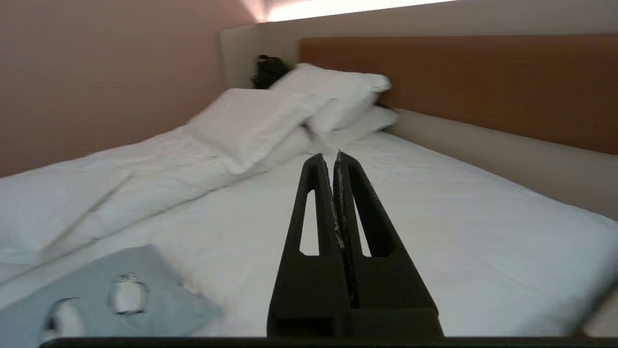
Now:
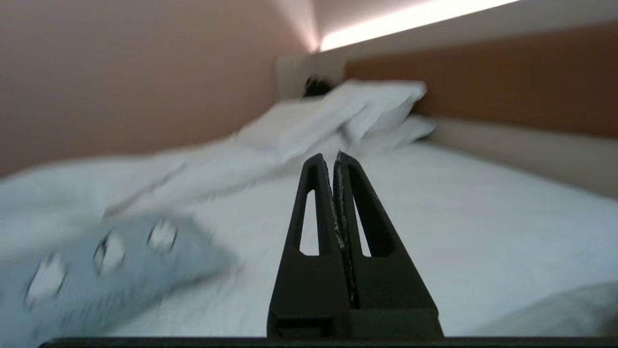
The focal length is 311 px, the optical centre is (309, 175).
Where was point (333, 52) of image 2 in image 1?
[283, 25]
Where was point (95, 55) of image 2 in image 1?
out of view
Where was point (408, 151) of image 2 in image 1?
[371, 143]
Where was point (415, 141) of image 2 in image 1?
[376, 132]
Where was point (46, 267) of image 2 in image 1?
out of view
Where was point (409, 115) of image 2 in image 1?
[372, 107]
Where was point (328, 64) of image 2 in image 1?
[278, 38]
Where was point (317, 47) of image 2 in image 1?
[265, 17]
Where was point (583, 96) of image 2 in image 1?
[545, 103]
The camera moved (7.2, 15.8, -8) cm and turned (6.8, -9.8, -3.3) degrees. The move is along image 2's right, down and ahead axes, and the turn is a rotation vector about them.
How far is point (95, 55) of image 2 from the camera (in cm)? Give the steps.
Same point in image 1: out of view, so can't triangulate
Depth ≈ 210.5 cm
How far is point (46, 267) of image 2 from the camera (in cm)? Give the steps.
Same point in image 1: out of view, so can't triangulate
Depth ≈ 64.0 cm
